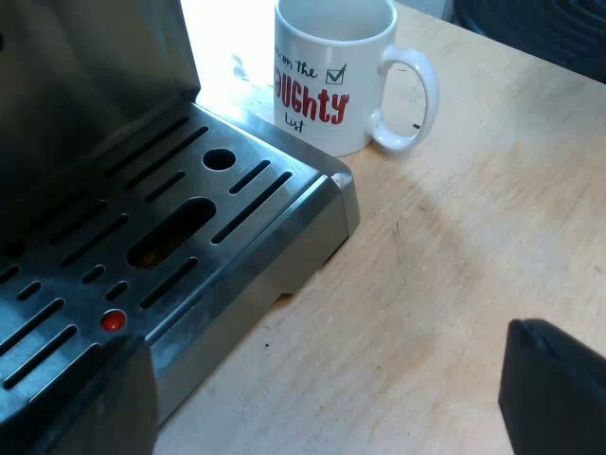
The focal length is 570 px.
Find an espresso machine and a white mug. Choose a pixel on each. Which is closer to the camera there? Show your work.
Espresso machine: at (161, 217), depth: about 29.7 cm
White mug: at (337, 52), depth: about 35.4 cm
Compare the depths: 29.7 < 35.4
Answer: espresso machine
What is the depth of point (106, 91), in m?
0.308
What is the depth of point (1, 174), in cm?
27.9
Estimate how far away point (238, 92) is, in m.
0.461
